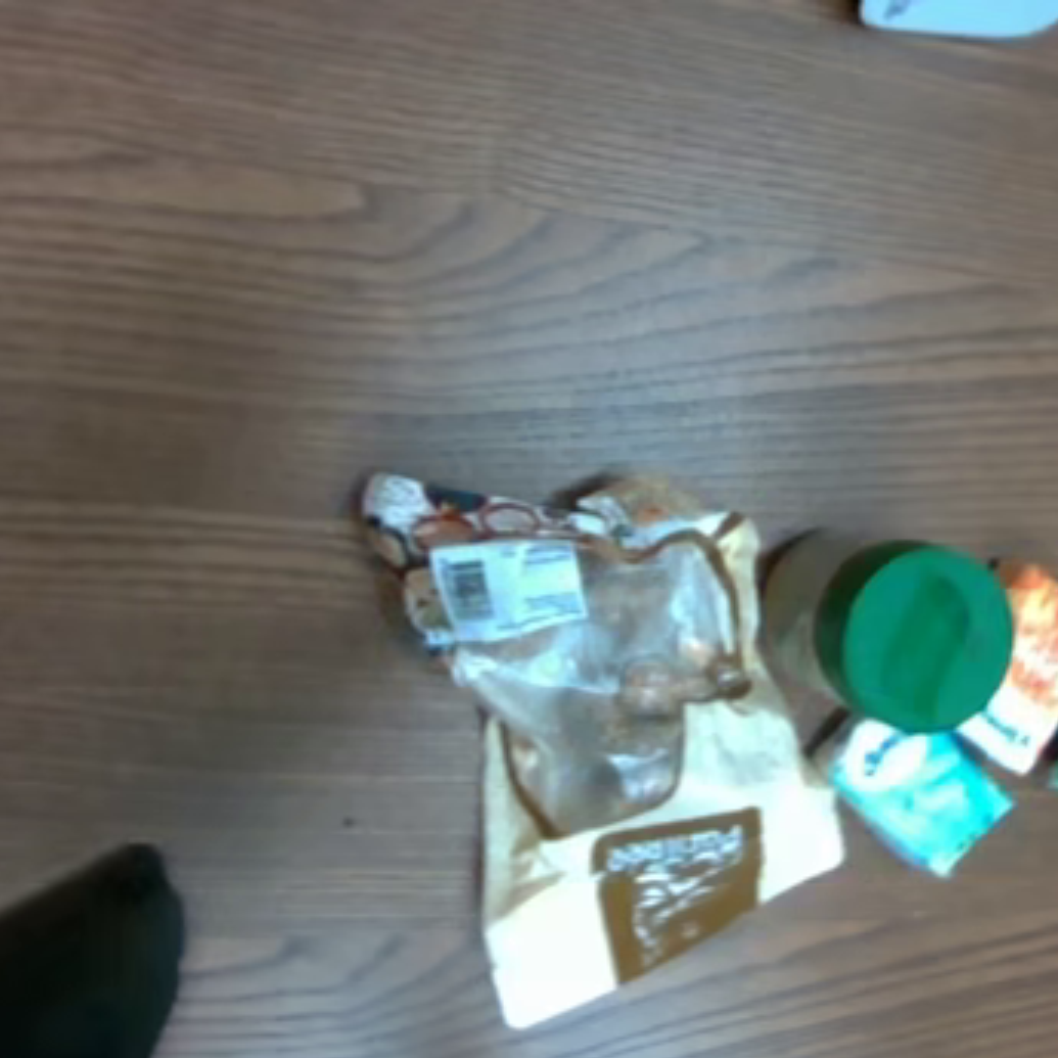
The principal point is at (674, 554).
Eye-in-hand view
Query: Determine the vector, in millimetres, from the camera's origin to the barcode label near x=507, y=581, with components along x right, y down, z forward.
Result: [-57, 9, 346]
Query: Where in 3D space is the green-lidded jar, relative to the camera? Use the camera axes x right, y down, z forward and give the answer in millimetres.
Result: [74, 25, 338]
